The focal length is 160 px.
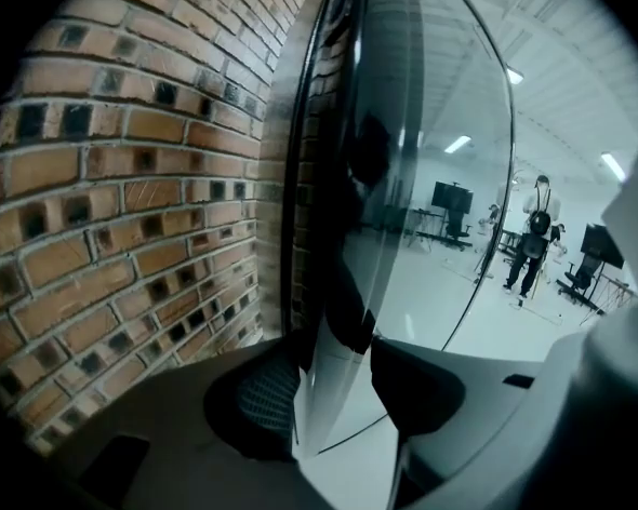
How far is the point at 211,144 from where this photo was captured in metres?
0.28

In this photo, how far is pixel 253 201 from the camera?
0.48 metres

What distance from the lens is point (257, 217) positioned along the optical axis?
49.2cm

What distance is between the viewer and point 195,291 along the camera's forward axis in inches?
13.46

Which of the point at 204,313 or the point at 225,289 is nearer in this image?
the point at 204,313

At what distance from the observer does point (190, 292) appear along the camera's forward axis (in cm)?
33.1

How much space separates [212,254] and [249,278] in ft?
0.61

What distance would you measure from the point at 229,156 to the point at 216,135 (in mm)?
62

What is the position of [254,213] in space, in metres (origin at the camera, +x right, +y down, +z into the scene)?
(-0.206, -0.131, 0.497)

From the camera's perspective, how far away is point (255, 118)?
366 mm

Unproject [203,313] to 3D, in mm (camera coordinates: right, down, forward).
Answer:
(-303, 155, 373)

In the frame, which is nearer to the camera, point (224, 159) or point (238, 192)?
point (224, 159)

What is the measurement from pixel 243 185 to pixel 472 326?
4.780 feet

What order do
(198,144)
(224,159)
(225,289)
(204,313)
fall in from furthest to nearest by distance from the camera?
1. (225,289)
2. (204,313)
3. (224,159)
4. (198,144)

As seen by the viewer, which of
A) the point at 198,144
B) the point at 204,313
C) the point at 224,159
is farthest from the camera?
the point at 204,313

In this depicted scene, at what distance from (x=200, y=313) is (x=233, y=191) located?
0.33 m

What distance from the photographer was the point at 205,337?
385 millimetres

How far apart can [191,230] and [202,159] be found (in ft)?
0.51

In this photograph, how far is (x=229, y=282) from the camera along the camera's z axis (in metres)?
0.46

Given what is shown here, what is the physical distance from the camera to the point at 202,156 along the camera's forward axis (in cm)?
27.7

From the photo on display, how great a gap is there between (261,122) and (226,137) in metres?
0.15

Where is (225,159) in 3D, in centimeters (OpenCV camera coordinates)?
(-23.0, -22.8, 33.5)
